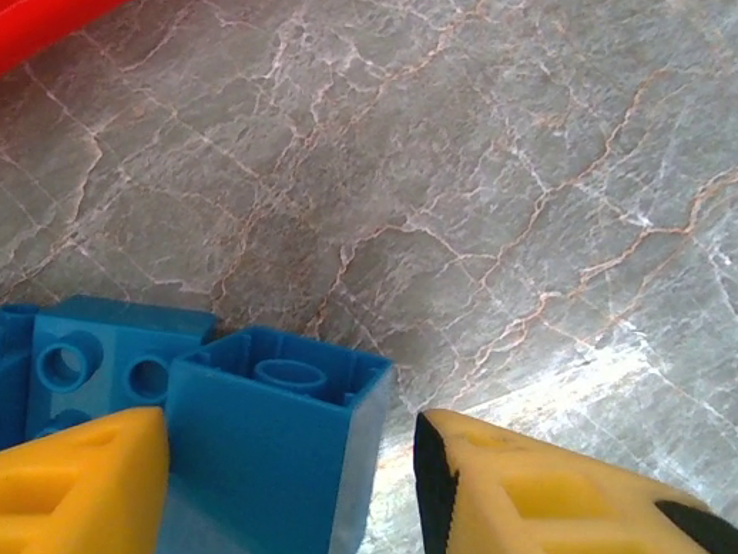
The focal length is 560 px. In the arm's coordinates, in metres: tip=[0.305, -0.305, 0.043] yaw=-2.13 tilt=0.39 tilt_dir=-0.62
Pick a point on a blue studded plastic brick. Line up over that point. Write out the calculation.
Blue studded plastic brick: pixel (277, 413)
Spot straight below the gripper: (295, 441)
Gap right in the image ~ -0.003 m
Gap up in the image ~ 0.009 m
Image right, in the arm's axes = (cos(yaw), sin(yaw)) = (cos(-2.13), sin(-2.13)) = (-0.531, -0.848)
Image up, in the arm's axes = (-sin(yaw), cos(yaw)) = (0.848, -0.531)
Move = gap right * image right + gap up * image up = -0.003 * (-0.531, -0.848) + 0.009 * (0.848, -0.531) = (0.009, -0.002) m
New position = tip + move = (0.305, -0.305) + (0.009, -0.002) = (0.314, -0.307) m
Length of the move = sqrt(0.009**2 + (-0.002)**2) = 0.009 m
Already lined up (within 0.02 m)? 0.009 < 0.02, so yes
